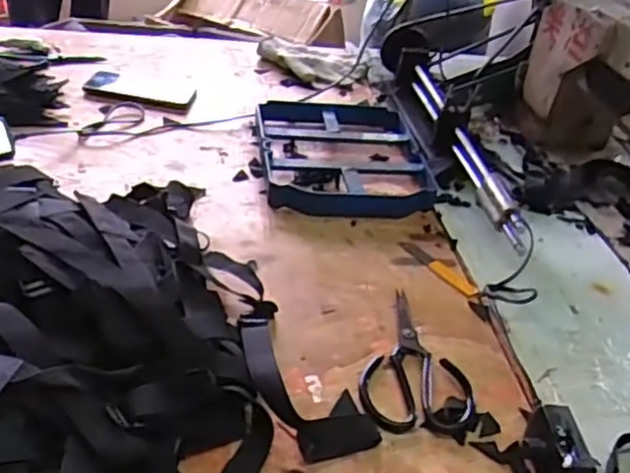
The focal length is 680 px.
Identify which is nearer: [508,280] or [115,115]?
[508,280]

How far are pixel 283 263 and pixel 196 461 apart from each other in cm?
27.0

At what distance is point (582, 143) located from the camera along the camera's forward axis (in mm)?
1055

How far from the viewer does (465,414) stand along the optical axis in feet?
2.03

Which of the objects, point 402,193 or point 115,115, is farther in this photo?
point 115,115

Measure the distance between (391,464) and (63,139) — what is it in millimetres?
615

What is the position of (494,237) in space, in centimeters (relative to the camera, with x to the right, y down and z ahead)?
(22.0, 0.1, 83.7)

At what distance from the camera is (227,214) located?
0.82 m

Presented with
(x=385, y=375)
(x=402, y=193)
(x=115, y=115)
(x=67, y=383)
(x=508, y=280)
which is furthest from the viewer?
(x=115, y=115)

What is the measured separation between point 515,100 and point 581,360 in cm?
53.9

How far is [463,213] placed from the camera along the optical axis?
2.881 ft

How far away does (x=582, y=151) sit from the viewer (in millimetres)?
1056

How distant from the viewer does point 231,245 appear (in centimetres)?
77.7

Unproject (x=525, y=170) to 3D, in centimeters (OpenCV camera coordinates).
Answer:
(29.5, -9.2, 96.0)

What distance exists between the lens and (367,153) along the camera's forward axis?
96.8cm

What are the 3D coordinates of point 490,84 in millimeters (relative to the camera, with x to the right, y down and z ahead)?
(292, -253, 1138)

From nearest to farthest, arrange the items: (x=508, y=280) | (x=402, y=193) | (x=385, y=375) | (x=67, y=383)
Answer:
(x=67, y=383), (x=385, y=375), (x=508, y=280), (x=402, y=193)

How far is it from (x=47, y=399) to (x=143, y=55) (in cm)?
81.1

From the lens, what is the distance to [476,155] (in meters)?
0.90

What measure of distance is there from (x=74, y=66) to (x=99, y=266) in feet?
2.04

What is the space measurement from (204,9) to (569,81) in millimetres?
1633

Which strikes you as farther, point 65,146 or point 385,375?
point 65,146

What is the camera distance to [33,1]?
2083 mm
